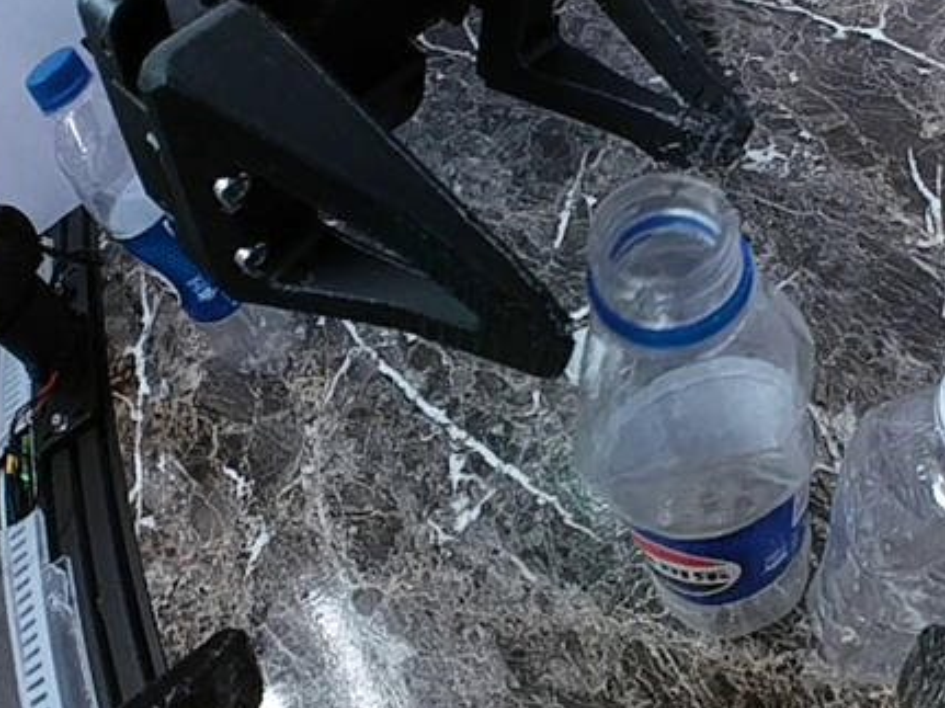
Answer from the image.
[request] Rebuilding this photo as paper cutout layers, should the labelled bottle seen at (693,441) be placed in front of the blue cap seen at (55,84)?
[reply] yes
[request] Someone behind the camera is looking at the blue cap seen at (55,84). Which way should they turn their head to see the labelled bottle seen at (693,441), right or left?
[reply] right
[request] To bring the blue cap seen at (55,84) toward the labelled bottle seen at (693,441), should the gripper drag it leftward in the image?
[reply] no
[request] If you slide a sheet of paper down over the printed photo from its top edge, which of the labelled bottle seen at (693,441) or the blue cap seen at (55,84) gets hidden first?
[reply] the blue cap
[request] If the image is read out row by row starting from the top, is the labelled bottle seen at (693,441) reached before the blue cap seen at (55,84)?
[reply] no
